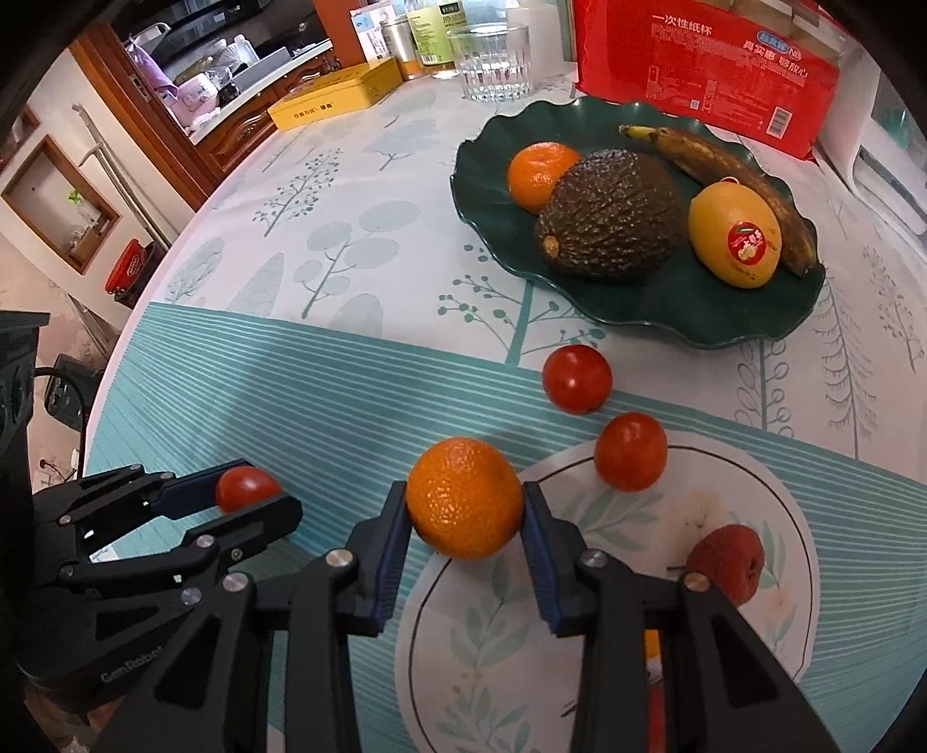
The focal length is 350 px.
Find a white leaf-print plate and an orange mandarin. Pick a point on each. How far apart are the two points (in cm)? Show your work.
White leaf-print plate: pixel (541, 666), depth ≈ 10.9 cm
Orange mandarin: pixel (464, 499), depth ≈ 9.8 cm
Gap in the image plane ≈ 8.4 cm
Depth gap = 10.9 - 9.8 = 1.1 cm
Straight-line distance = sqrt(gap in the image plane^2 + depth gap^2) = sqrt(8.4^2 + 1.1^2) = 8.5 cm
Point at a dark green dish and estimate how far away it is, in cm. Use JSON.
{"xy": [655, 296], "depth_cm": 14.7}
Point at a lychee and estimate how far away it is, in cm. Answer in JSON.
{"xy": [727, 559], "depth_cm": 8.8}
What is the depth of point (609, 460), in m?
0.117
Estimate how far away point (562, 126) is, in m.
0.208
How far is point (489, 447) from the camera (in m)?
0.113
